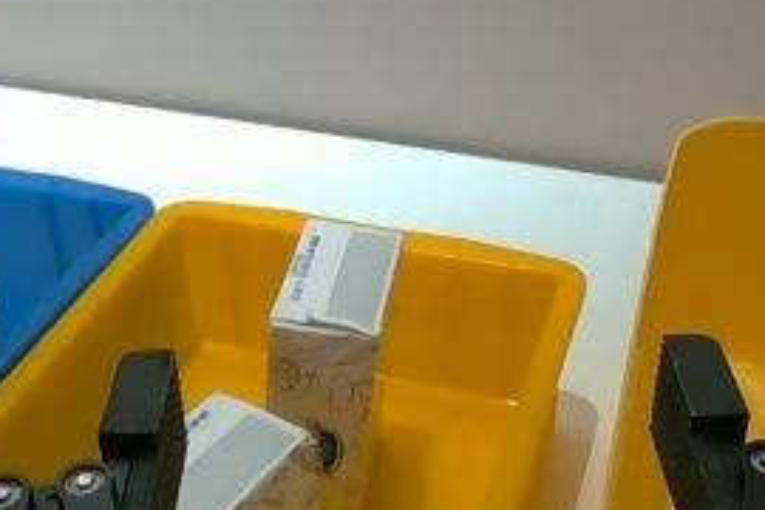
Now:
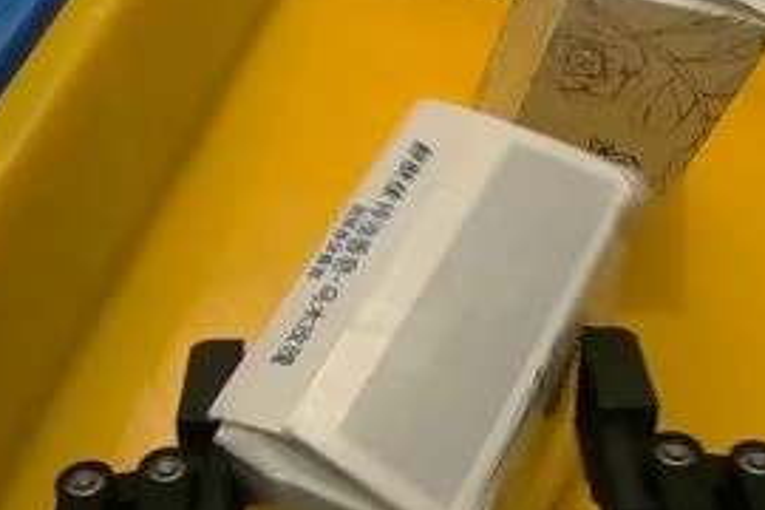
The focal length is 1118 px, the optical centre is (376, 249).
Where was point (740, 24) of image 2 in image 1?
[355, 340]
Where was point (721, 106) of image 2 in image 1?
[368, 390]
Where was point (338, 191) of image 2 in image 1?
hidden
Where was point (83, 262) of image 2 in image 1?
out of view
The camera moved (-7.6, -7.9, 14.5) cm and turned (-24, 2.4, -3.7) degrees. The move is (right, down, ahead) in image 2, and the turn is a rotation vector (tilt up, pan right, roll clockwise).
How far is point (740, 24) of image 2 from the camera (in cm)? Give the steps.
Same point in image 1: (355, 340)
Lens distortion: small
Without the rotation = (355, 340) rotated by (24, -2.4, 3.7) degrees = (315, -147)
Parallax in x = 315 − 740 = -425 px
Pixels from centre = 315 − 376 = -61 px
Depth = (focal length × move right − pixels from centre × move ahead) / parallax = (1118 × (-7.6) − (-61) × 14.5) / (-425) = (-8496.8 − (-884.5)) / (-425) = -7612.3 / (-425) = 17.9 cm
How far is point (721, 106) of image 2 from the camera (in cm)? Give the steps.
Same point in image 1: (368, 390)
Lens distortion: small
Without the rotation = (368, 390) rotated by (24, -2.4, 3.7) degrees = (326, -91)
Parallax in x = 326 − 721 = -395 px
Pixels from centre = 326 − 376 = -50 px
Depth = (focal length × move right − pixels from centre × move ahead) / parallax = (1118 × (-7.6) − (-50) × 14.5) / (-395) = (-8496.8 − (-725)) / (-395) = -7771.8 / (-395) = 19.7 cm
